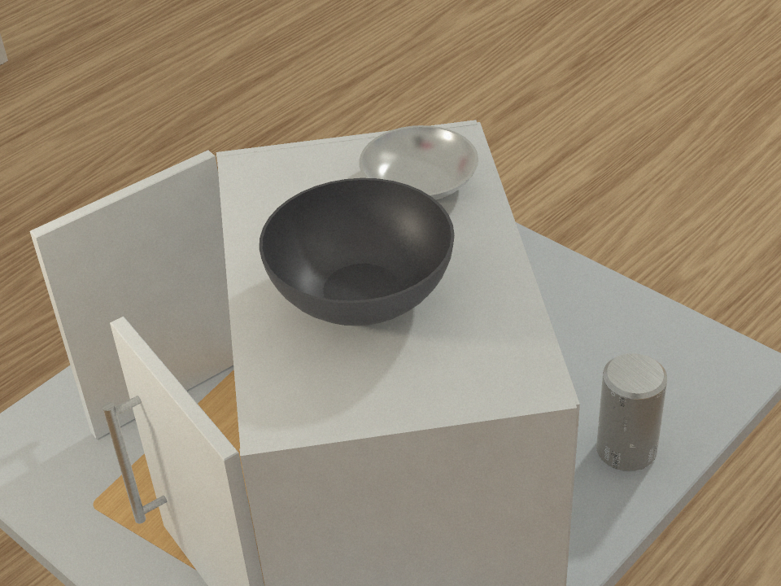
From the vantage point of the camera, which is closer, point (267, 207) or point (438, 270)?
point (438, 270)

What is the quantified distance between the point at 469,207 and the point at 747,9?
88.56 inches

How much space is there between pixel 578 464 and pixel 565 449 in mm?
320

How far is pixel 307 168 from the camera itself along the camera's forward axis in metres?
1.321

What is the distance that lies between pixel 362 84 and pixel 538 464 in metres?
2.096

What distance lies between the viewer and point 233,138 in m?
2.937

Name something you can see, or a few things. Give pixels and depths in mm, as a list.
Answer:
- can [630, 412]: 1323 mm

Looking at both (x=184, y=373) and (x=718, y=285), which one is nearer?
(x=184, y=373)

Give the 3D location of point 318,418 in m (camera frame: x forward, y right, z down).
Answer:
(1.062, -0.060, 0.104)

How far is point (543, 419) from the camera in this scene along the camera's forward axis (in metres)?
1.060

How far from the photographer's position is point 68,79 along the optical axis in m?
3.160

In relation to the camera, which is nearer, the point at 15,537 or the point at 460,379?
the point at 460,379

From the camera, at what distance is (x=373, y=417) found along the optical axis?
3.479ft

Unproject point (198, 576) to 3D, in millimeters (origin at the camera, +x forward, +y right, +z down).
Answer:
(1314, -197, 291)

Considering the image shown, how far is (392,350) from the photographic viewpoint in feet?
3.667

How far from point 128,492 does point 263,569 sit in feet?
0.621

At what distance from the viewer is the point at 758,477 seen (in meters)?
2.136

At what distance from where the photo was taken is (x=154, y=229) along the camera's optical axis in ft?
4.425
